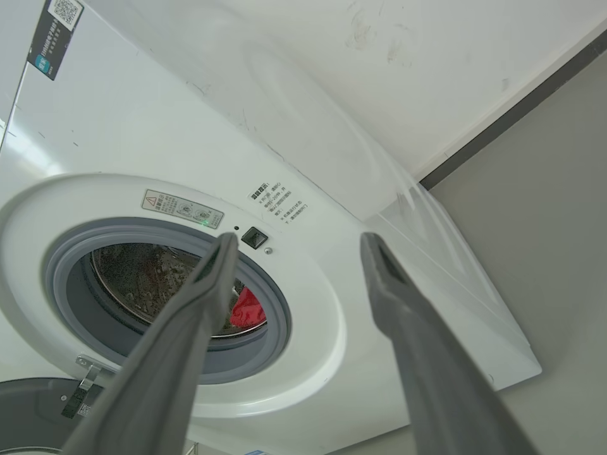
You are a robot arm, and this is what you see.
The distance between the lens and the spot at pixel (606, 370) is 41 centimeters.
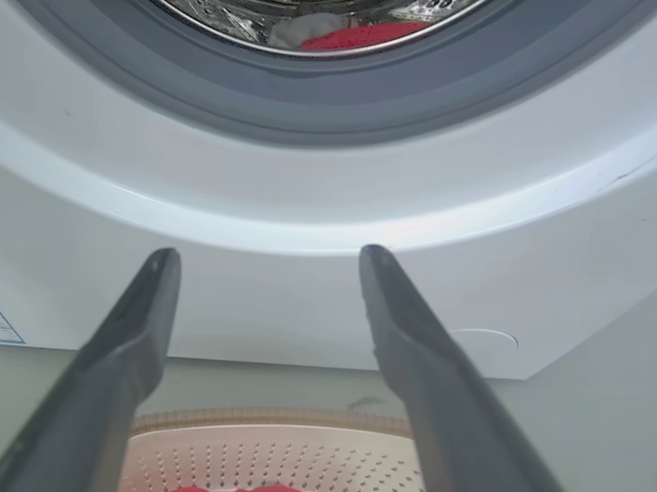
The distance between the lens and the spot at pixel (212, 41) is 29 centimeters.
